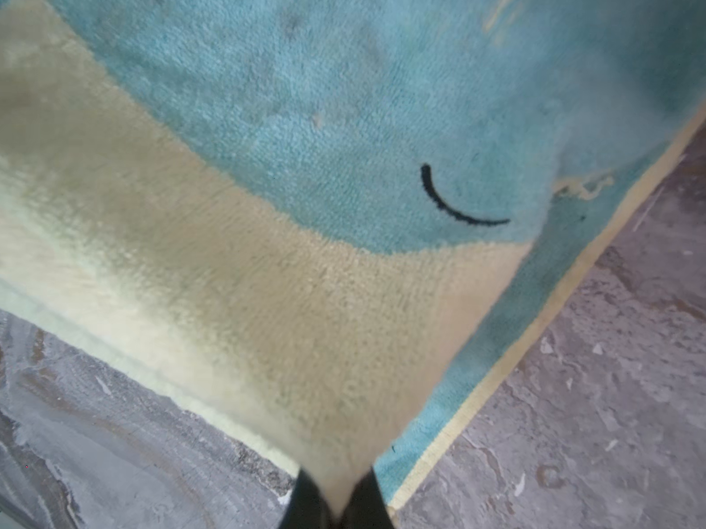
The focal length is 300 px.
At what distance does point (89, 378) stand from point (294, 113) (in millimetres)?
167

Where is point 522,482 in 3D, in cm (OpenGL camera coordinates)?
(7.9, -9.6, -14.7)

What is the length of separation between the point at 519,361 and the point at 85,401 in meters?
0.22

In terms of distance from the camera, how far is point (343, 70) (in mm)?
93

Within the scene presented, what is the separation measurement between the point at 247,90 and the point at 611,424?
0.19 meters

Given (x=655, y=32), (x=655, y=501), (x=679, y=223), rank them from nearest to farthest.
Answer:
1. (x=655, y=32)
2. (x=679, y=223)
3. (x=655, y=501)

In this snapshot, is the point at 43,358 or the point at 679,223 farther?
the point at 43,358

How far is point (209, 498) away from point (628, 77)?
0.25 m

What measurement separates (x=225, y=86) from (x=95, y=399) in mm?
167

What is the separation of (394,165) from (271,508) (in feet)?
0.59

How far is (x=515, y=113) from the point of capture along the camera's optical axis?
92 mm

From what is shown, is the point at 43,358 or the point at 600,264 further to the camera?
the point at 43,358

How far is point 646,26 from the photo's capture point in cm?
8.9

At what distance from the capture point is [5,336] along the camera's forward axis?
0.483 feet

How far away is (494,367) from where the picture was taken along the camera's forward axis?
0.416 feet

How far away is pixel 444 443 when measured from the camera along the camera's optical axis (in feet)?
0.45

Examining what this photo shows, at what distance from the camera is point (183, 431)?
155 millimetres

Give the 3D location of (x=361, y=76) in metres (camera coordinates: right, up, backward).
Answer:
(0.002, 0.055, -0.093)

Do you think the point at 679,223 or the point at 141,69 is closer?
the point at 141,69

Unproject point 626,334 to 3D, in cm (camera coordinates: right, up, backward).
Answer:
(10.7, -2.6, -12.5)

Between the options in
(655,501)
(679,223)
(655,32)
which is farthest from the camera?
(655,501)

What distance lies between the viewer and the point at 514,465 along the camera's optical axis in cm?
14.5

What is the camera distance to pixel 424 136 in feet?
0.30
